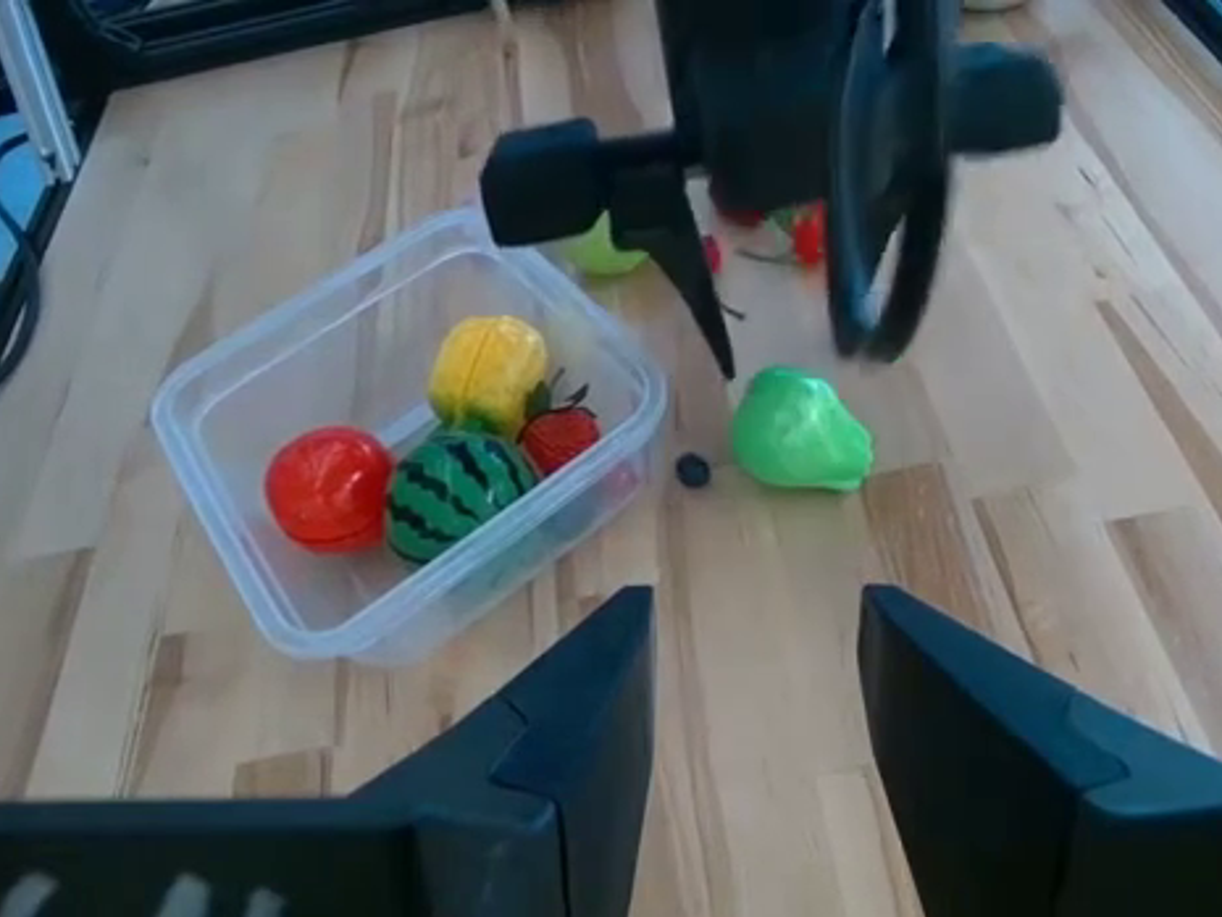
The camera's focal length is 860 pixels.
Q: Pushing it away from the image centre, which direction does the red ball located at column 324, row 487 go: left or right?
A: left
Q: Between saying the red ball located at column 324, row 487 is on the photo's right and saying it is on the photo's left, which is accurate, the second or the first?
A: the second
